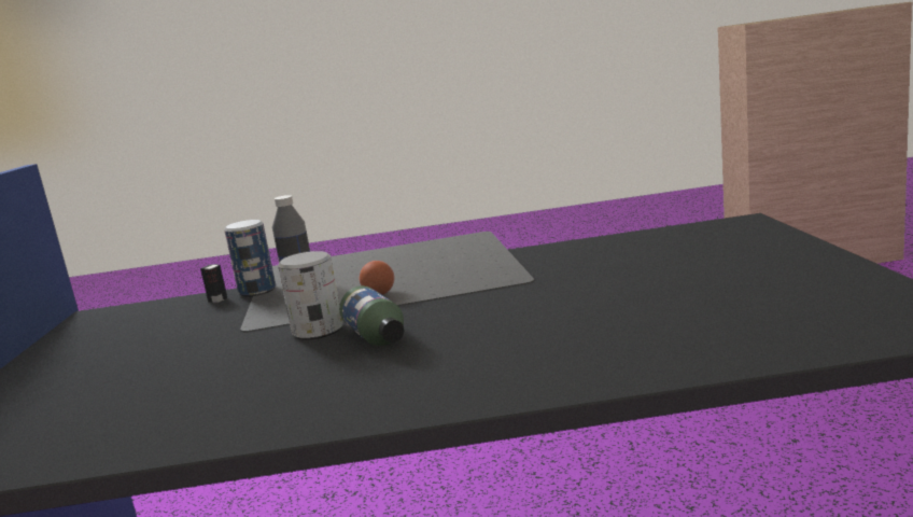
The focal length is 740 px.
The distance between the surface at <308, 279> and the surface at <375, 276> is 16.1 centimetres.
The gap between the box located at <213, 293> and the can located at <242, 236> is 1.9 centimetres.
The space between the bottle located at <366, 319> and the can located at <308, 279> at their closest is 0.9 centimetres.
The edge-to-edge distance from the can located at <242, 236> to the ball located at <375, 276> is 19.2 centimetres.
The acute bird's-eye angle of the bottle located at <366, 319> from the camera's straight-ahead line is 24 degrees.
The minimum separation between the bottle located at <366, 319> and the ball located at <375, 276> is 9.4 centimetres.
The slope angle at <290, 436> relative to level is 0 degrees.
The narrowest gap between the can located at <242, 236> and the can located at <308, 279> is 21.0 centimetres.
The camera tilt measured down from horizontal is 15 degrees.
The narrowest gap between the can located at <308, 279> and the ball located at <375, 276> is 8.4 centimetres.
